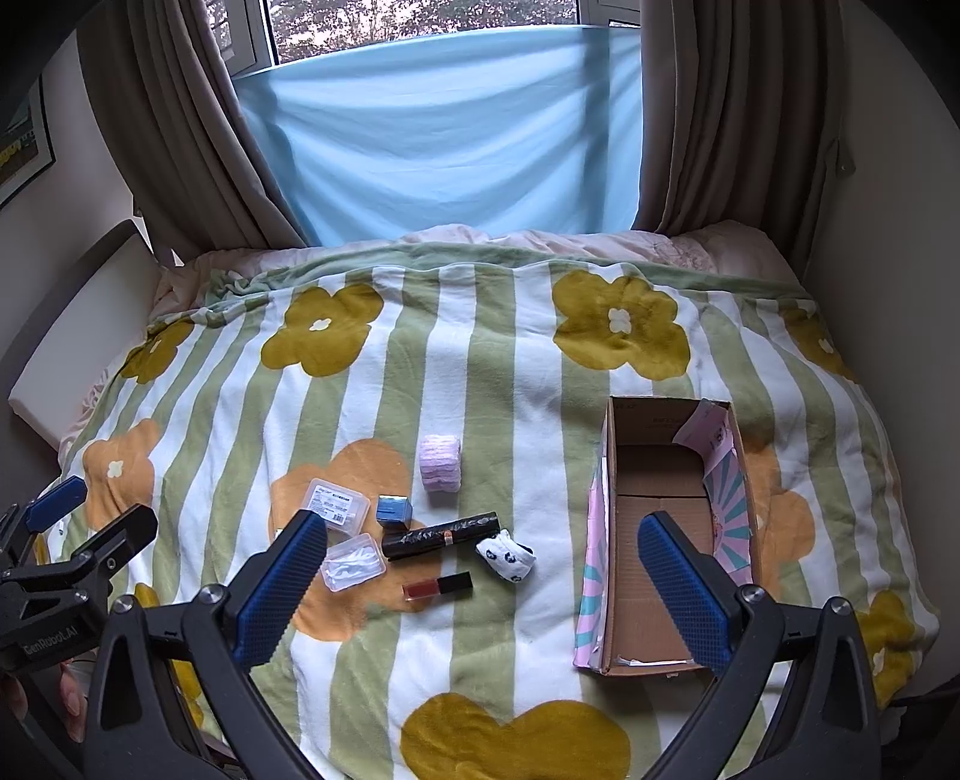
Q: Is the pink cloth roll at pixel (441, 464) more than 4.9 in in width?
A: nope
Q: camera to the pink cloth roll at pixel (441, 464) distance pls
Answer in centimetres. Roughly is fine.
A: Estimated at 46 cm.
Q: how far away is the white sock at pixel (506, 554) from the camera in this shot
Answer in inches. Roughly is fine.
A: Somewhere near 15 in.
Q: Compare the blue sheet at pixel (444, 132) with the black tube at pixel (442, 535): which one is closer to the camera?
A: The black tube is closer.
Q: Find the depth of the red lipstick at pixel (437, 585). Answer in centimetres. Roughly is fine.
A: Close to 39 cm.
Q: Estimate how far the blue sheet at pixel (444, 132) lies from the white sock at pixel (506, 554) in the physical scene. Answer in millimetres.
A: About 1004 mm.
